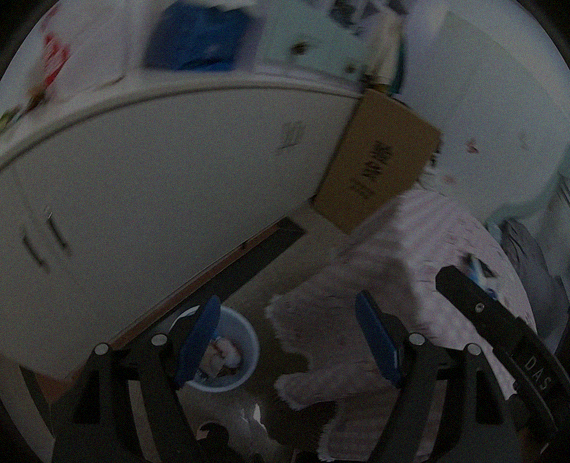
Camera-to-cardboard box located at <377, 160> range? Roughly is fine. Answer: Roughly 1017 mm
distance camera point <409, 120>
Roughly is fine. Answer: Roughly 808 mm
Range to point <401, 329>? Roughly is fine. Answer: Roughly 78 mm
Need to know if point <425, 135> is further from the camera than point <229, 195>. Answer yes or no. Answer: Yes
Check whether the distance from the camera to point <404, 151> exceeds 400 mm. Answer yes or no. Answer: Yes
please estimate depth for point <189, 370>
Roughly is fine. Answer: Roughly 68 mm
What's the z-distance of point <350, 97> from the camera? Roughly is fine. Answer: Roughly 841 mm
